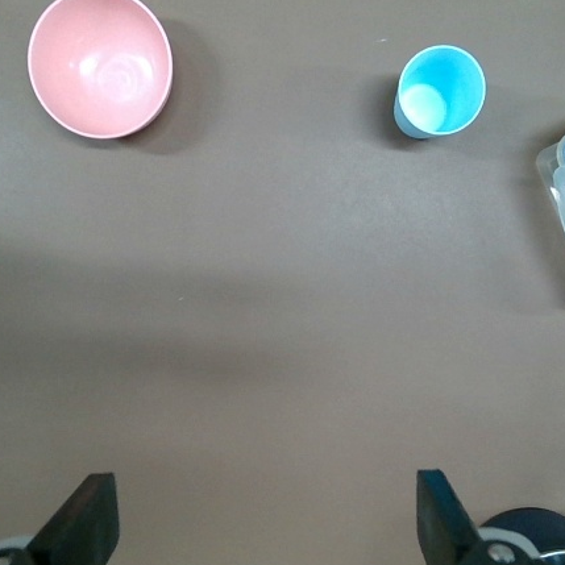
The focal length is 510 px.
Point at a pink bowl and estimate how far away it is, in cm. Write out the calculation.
Pixel: (98, 55)
Edges: (28, 62), (171, 62)
Apparent size = 171 − 28 = 143 px
Physical size ≈ 13.3 cm
Depth = focal length × physical size ÷ apparent size = 510 × 13.3 ÷ 143 = 47.4 cm
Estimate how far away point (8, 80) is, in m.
0.524
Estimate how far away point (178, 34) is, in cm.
51.8
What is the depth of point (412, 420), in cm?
57.0
